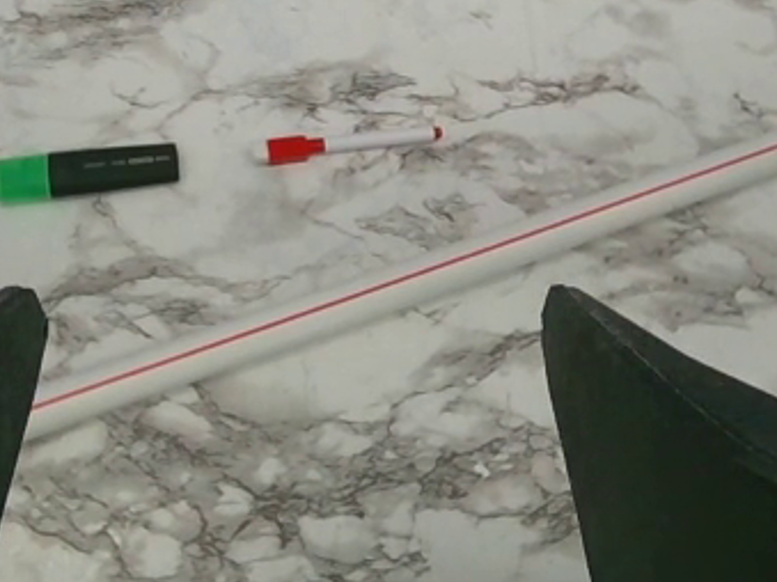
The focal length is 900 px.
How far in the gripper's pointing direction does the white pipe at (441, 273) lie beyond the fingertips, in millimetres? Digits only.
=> 212
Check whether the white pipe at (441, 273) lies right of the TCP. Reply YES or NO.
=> YES
